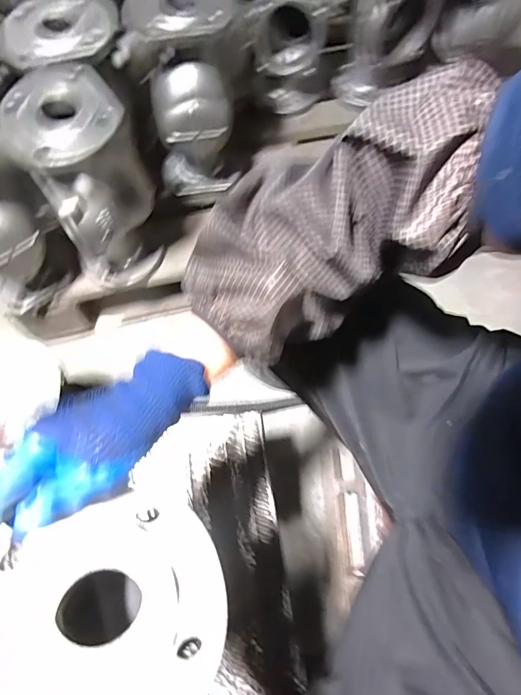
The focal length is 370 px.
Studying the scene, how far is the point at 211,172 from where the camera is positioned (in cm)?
83.9

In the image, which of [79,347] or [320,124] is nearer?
[79,347]

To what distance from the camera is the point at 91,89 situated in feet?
1.705

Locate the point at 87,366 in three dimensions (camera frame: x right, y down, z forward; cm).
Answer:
(-39.4, 5.5, 80.4)

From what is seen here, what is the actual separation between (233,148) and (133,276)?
0.397 meters

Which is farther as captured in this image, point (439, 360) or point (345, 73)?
point (345, 73)

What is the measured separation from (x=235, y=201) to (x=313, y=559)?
0.616 m

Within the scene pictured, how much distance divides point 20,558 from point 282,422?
0.576 m

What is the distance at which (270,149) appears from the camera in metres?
0.921

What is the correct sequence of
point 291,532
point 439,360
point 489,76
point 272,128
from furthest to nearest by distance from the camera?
point 272,128 > point 291,532 > point 439,360 > point 489,76

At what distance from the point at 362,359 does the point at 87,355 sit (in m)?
0.660

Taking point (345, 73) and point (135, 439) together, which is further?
point (345, 73)

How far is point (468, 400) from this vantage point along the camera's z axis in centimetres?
36.6

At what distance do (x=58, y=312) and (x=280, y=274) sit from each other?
0.640 meters

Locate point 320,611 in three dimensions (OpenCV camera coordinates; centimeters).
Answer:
(10.5, 47.3, 58.6)

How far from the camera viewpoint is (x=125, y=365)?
82.5 cm

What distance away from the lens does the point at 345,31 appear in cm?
107.5

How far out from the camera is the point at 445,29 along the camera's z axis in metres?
0.910

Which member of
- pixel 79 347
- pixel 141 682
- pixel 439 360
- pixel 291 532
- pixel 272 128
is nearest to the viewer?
pixel 141 682

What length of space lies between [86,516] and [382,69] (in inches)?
41.37

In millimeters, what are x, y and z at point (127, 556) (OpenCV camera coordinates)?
(-90, 142, 219)

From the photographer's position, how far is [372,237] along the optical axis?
0.842ft

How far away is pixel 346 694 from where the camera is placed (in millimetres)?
285
